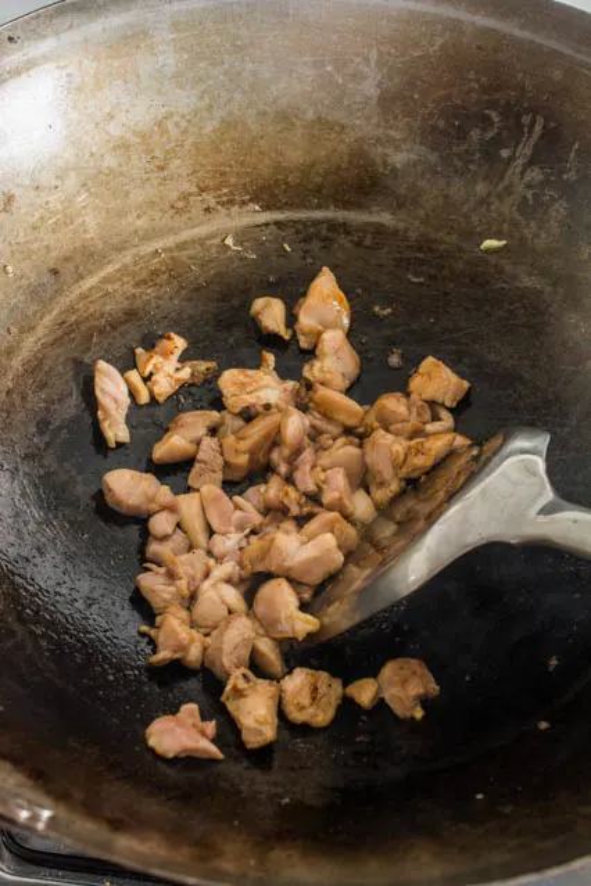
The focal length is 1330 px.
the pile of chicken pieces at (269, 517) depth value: 21.1 in.
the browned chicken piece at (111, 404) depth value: 22.0 in.
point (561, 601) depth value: 20.6 in.
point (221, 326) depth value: 23.6 in.
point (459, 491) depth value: 20.7 in.
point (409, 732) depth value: 19.4 in.
